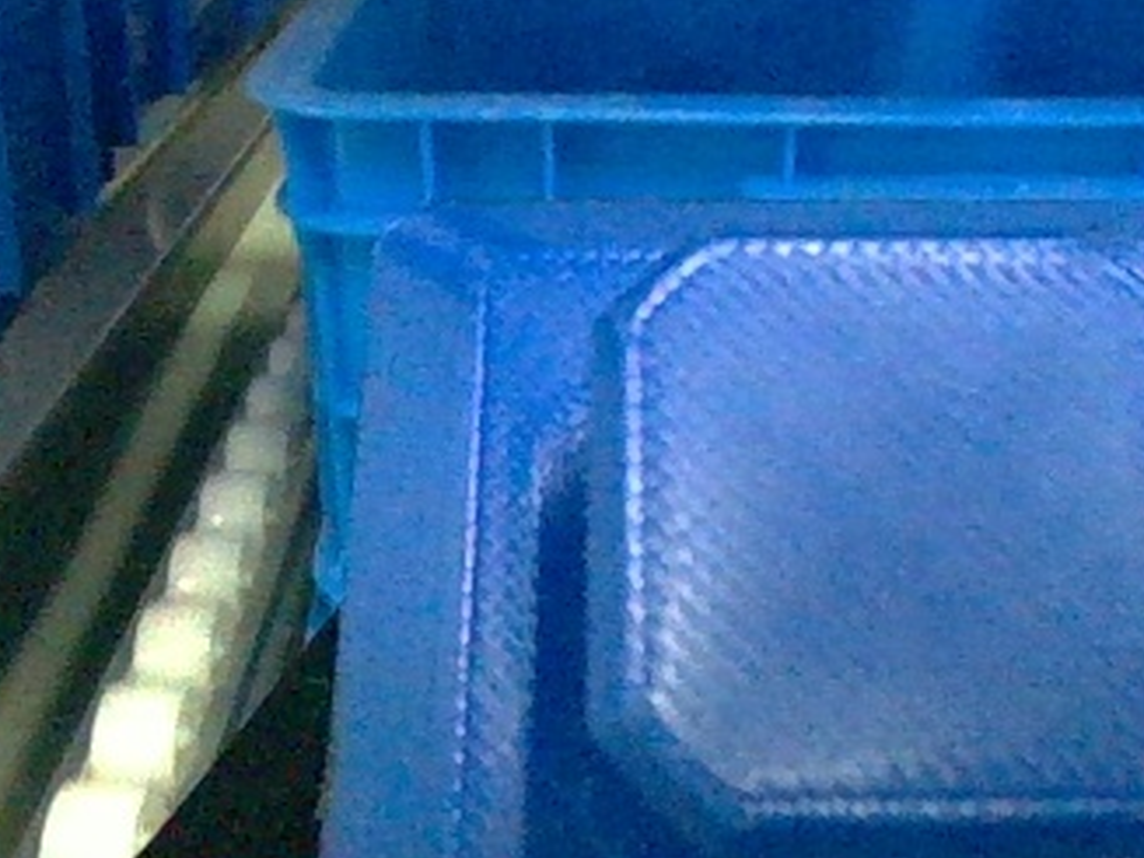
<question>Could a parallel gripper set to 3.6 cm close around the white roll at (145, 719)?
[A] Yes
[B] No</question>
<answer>A</answer>
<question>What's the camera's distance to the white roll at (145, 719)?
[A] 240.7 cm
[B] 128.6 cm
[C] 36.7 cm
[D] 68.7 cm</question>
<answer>C</answer>
